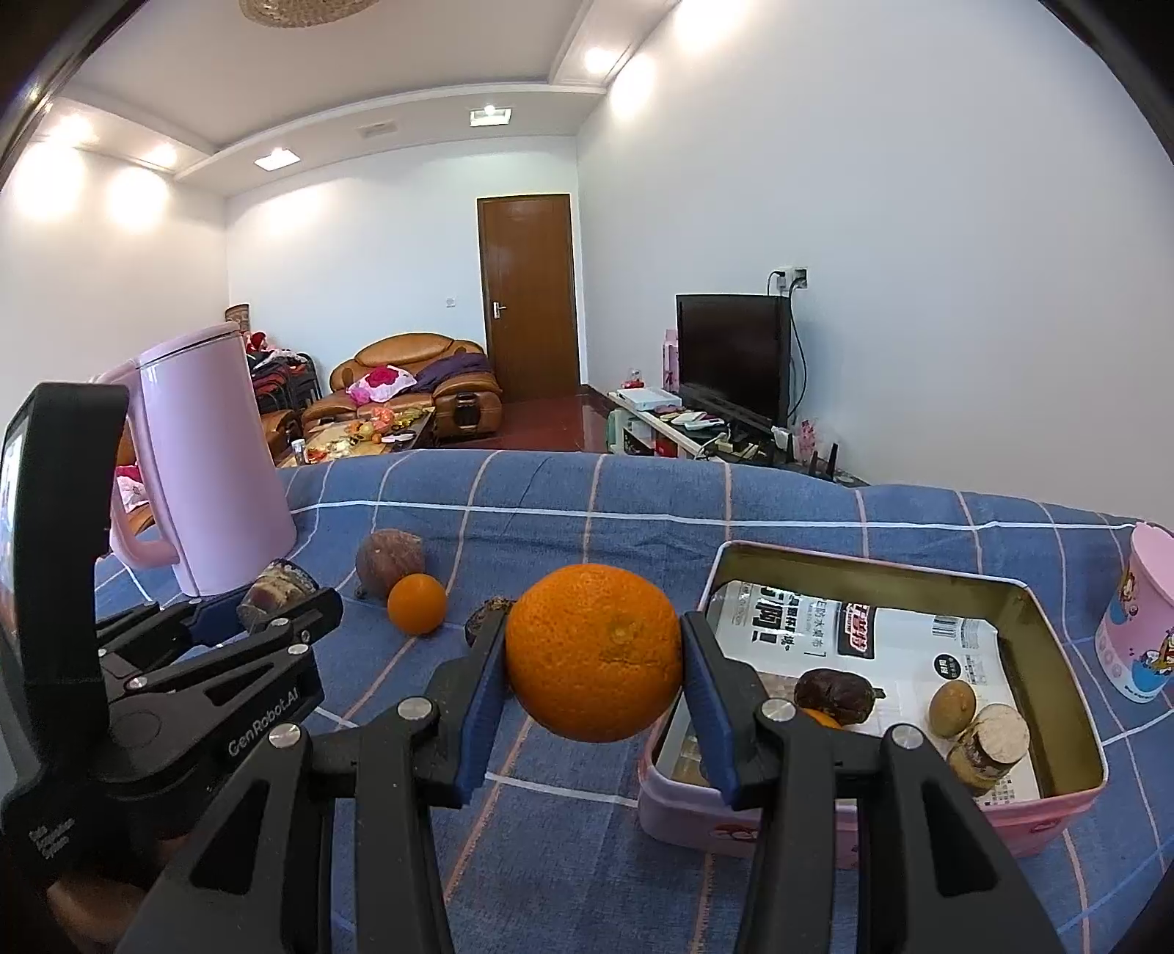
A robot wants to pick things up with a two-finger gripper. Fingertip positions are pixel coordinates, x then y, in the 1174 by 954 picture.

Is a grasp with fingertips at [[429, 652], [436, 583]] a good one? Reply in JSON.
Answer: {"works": true}

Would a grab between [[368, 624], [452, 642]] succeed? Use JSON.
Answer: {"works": false, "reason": "slips"}

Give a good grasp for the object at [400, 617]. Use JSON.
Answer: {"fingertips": [[362, 620], [484, 608]]}

